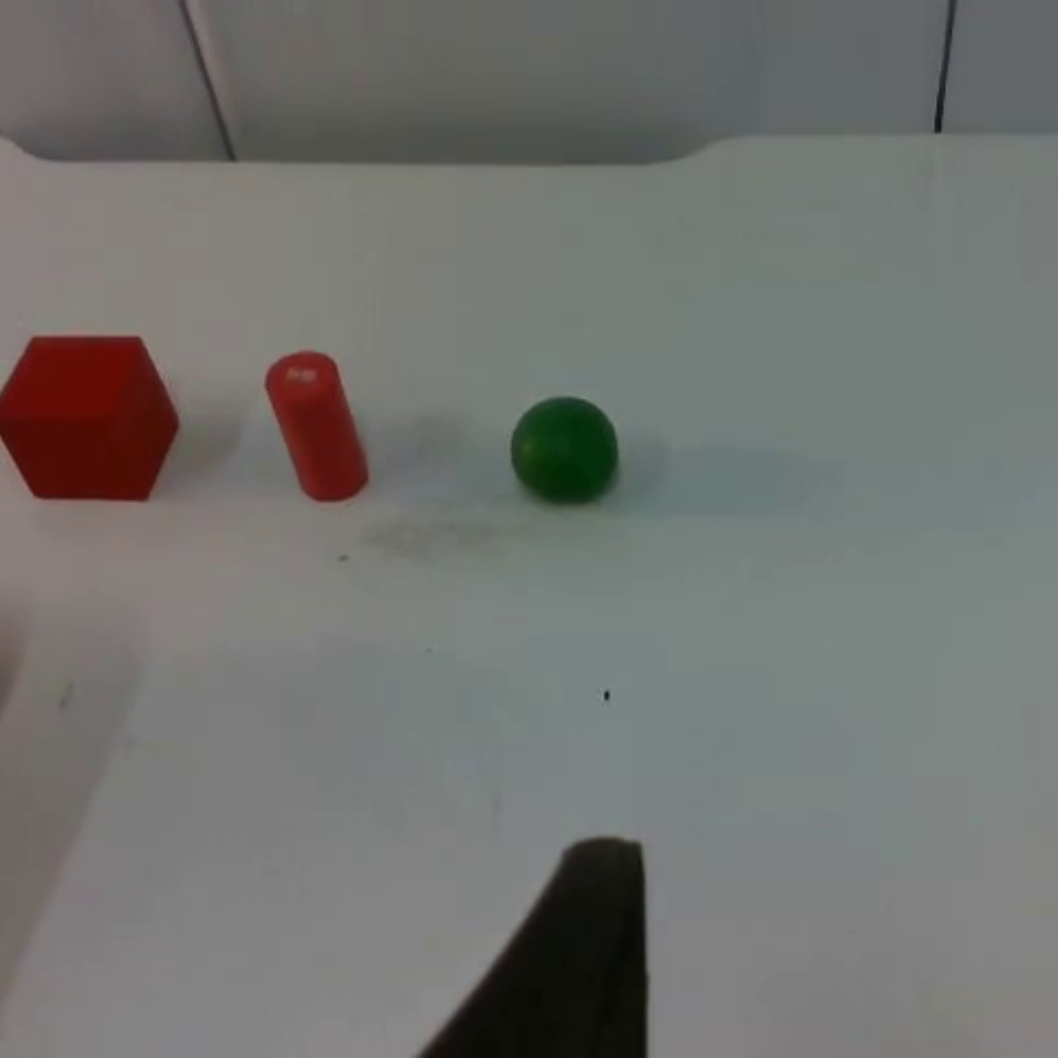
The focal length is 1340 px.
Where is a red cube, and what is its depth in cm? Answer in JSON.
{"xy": [84, 415], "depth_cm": 54.0}
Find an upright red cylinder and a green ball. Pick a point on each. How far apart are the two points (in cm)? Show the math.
Upright red cylinder: at (320, 426), depth: about 54.1 cm
Green ball: at (563, 448), depth: about 54.5 cm
Gap across the image: about 9.7 cm
Depth gap = 54.5 - 54.1 = 0.4 cm
Distance = sqrt(gap across the image^2 + depth gap^2) = sqrt(9.7^2 + 0.4^2) = 9.7 cm
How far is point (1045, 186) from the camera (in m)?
0.716
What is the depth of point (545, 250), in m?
0.688
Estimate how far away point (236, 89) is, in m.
0.746
